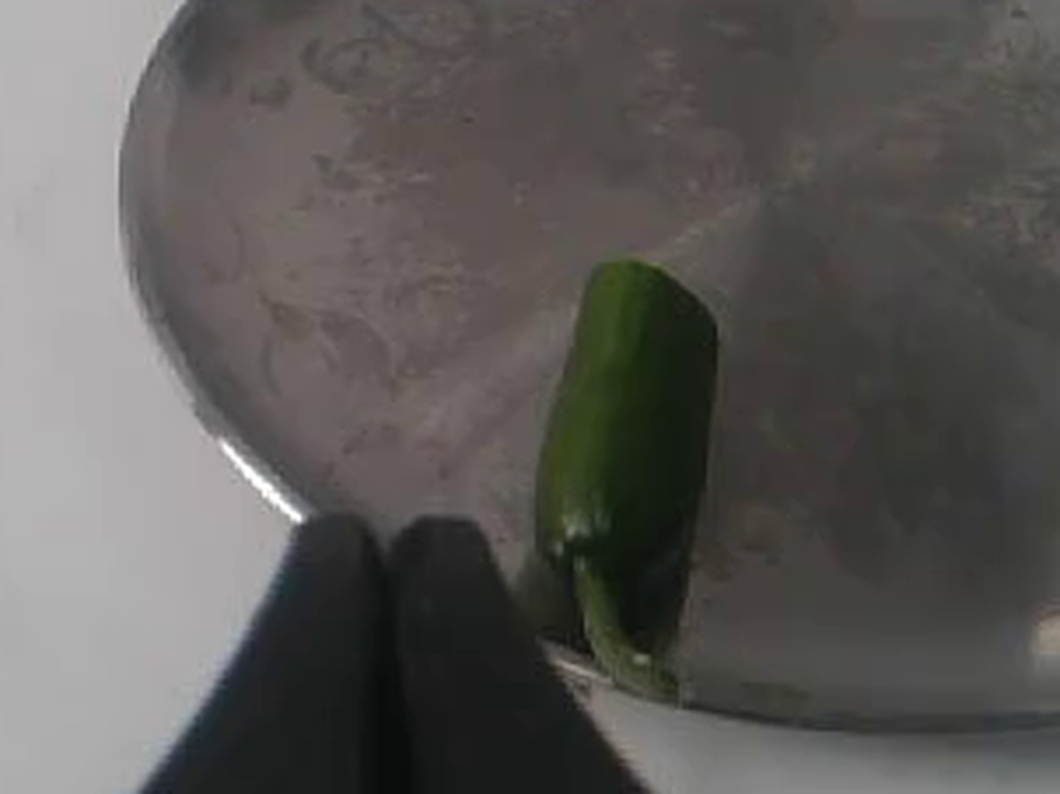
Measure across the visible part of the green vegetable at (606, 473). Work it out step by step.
True size ~ 2.5 cm
Edge pixels: (539, 465), (702, 486)
Size in pixels = sqrt((702 - 539)**2 + (486 - 465)**2) = 164 px
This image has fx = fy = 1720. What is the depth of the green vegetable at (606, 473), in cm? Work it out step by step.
Depth = focal length * true size / size in pixels = 1720 * 2.5 / 164 = 26.2 cm
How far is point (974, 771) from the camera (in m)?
0.248
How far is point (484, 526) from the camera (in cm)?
27.8
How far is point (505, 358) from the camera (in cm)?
30.6
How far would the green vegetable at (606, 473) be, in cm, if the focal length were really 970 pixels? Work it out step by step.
Depth = focal length * true size / size in pixels = 970 * 2.5 / 164 = 14.8 cm
